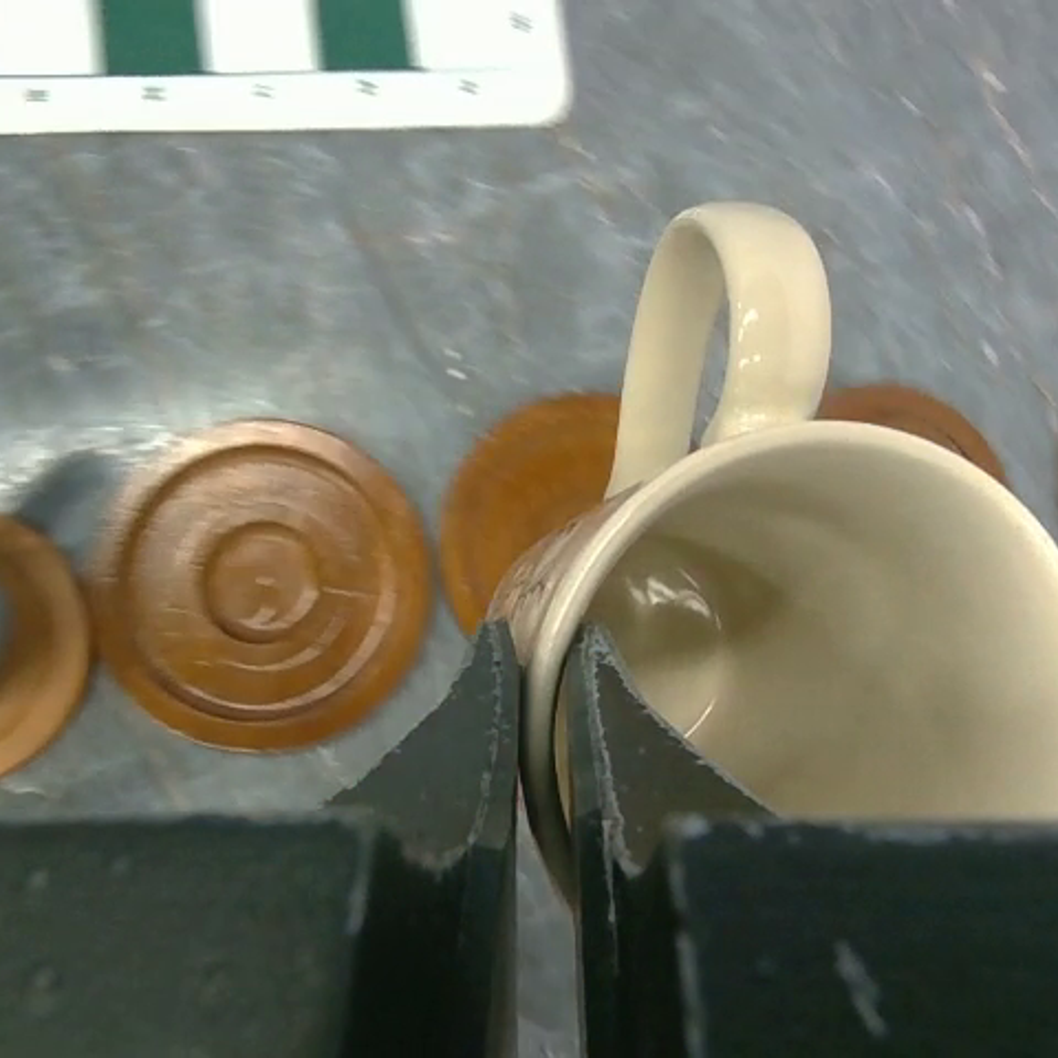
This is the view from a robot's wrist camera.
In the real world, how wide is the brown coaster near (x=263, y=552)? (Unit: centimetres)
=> About 10.7 cm
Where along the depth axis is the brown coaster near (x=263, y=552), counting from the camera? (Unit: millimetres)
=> About 317 mm
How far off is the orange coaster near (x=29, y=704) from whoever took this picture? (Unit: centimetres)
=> About 29.6 cm
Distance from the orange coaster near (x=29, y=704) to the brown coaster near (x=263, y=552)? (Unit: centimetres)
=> About 8.5 cm
